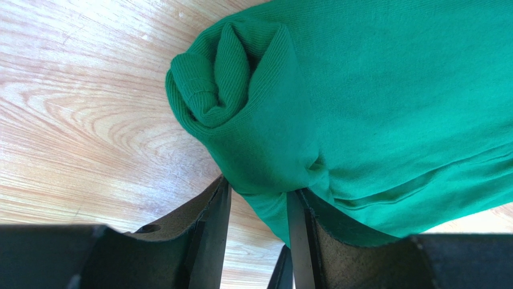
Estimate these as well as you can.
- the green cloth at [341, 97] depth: 12.6 cm
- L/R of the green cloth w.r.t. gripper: Right
